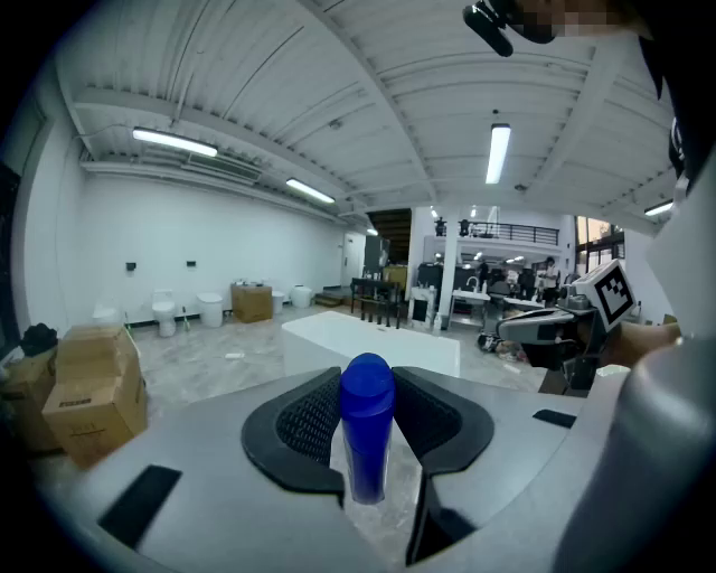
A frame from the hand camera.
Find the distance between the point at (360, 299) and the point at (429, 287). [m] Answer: Estimated: 1.648 m.
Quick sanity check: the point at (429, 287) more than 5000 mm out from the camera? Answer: no
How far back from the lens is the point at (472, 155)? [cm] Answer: It's roughly 182.3 cm from the lens.
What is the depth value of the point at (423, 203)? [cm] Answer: Its depth is about 345.3 cm.
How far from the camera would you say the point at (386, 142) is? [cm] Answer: Its depth is about 194.2 cm.
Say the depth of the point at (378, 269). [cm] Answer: Somewhere near 423.8 cm.
